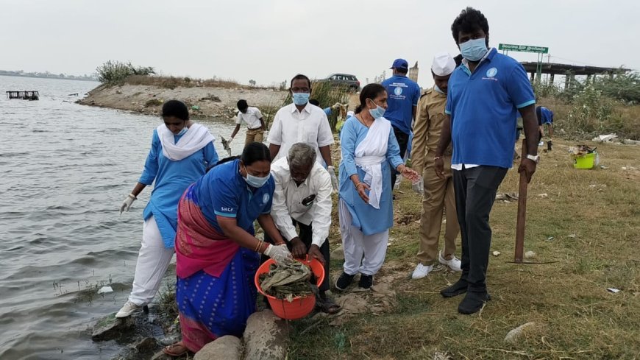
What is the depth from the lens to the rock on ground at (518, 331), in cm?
275.6
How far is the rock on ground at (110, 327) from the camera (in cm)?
409.4
